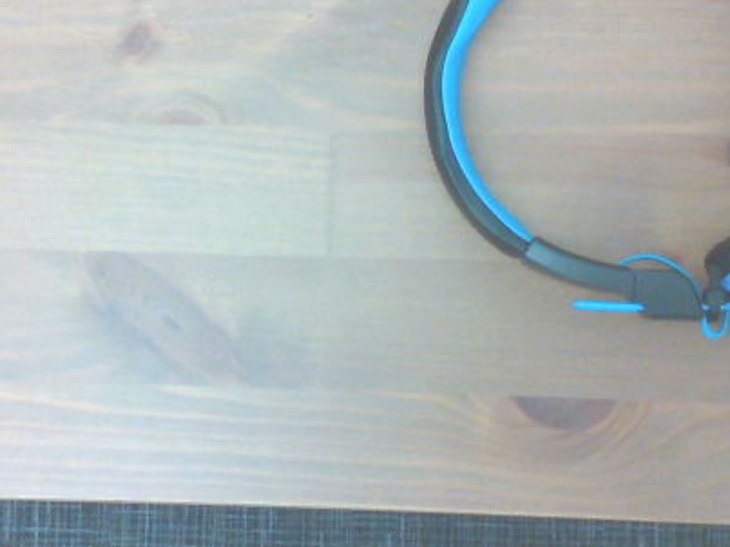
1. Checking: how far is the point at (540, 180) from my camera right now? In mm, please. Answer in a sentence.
The point at (540, 180) appears at a camera distance of 387 mm.
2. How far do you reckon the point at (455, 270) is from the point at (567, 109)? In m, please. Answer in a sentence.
The actual distance between the point at (455, 270) and the point at (567, 109) is close to 0.068 m.
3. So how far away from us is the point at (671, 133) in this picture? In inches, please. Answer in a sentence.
In this image, the depth of the point at (671, 133) is roughly 15.3 in.
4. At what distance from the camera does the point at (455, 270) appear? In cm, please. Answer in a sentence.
The z-distance from the camera to the point at (455, 270) is 38.4 cm.
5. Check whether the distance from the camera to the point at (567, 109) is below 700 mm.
Yes
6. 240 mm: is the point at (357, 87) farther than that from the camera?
Yes
